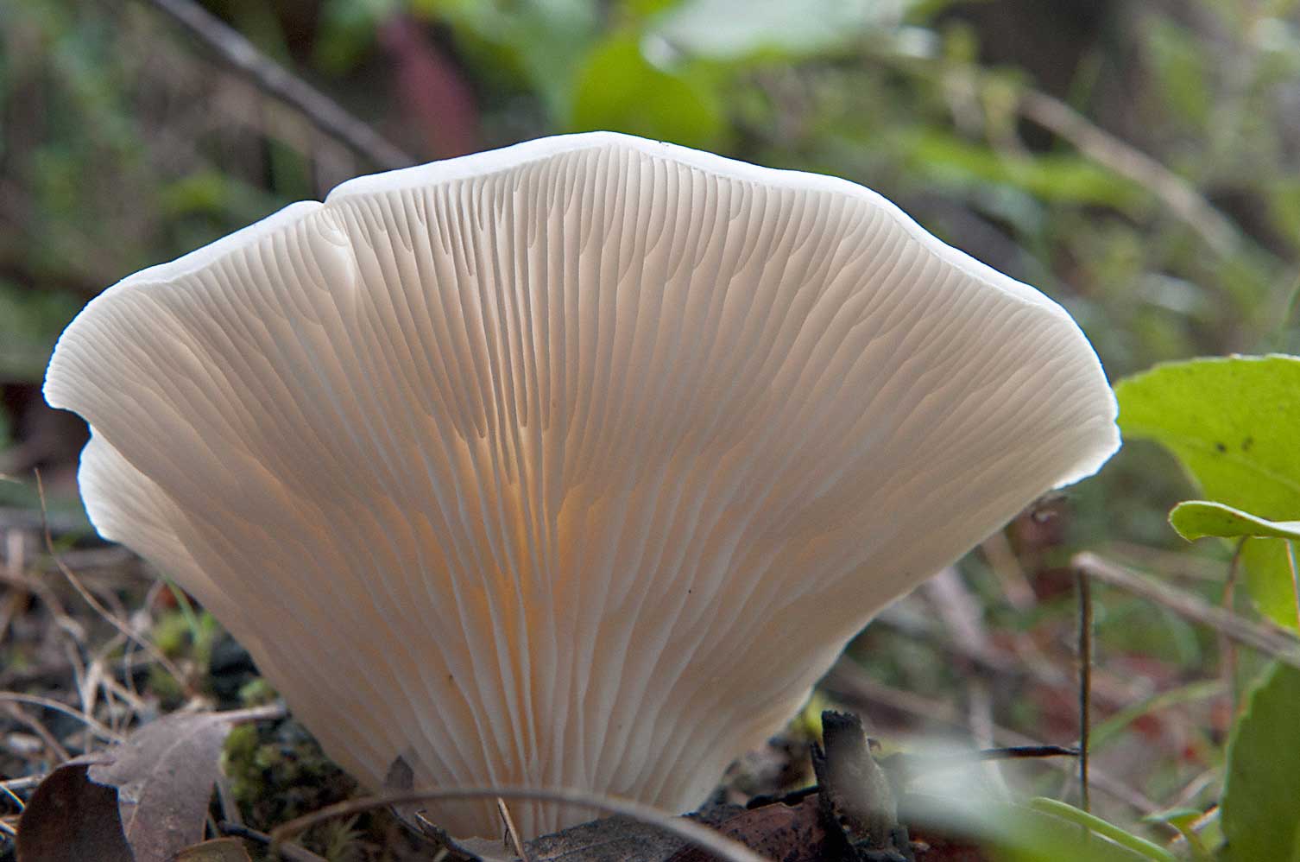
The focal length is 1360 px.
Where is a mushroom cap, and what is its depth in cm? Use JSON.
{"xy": [568, 453], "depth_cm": 9.8}
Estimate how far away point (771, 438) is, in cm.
9.7
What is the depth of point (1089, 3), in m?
0.30
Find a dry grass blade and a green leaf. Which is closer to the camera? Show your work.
Dry grass blade: pixel (99, 606), depth ≈ 12.4 cm
Green leaf: pixel (644, 98), depth ≈ 20.1 cm
Depths: 12.4 < 20.1
Closer to the camera: dry grass blade
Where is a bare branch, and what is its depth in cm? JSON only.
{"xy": [1131, 165], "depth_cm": 21.7}
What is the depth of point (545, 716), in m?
0.10
